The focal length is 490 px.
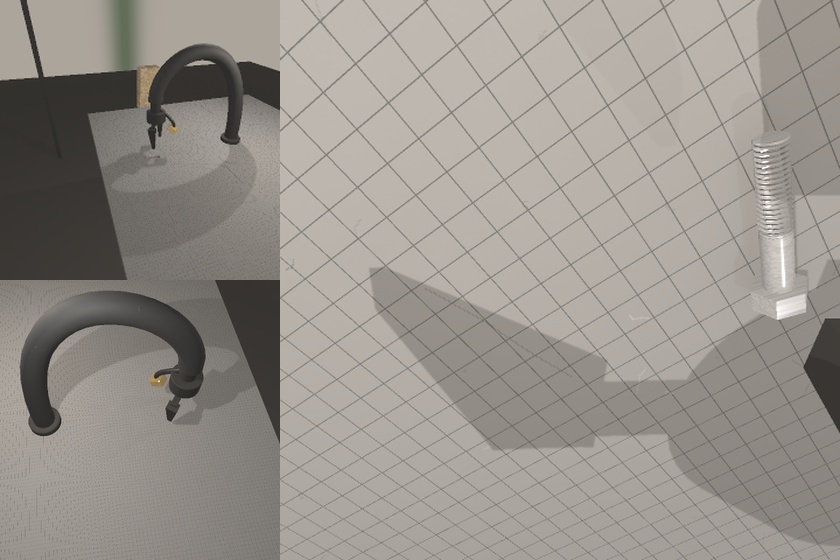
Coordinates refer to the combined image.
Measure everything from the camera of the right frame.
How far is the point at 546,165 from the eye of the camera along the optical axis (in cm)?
11.3

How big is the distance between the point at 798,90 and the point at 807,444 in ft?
0.395

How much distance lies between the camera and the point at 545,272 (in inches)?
5.04

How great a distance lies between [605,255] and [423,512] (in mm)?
119

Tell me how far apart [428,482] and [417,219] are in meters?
0.098

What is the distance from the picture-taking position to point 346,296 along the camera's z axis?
0.413 feet

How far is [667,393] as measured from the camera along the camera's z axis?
155 mm

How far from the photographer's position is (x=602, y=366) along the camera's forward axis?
0.481ft

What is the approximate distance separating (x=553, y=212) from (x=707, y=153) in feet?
0.126

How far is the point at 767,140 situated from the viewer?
4.26 inches

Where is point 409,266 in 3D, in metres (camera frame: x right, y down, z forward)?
(-0.039, -0.003, 0.123)

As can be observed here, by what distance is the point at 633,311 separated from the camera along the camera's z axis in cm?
13.7

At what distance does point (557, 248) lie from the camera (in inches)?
4.92

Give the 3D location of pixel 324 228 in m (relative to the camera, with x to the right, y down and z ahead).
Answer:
(-0.057, -0.013, 0.116)

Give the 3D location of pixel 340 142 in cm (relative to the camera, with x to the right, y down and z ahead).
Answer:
(-4.9, -3.1, 10.6)

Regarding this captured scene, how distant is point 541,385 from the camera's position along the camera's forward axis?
14.8 centimetres

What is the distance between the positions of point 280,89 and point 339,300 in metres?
0.053

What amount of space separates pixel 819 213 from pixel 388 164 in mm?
106

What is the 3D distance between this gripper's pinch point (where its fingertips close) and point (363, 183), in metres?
0.056
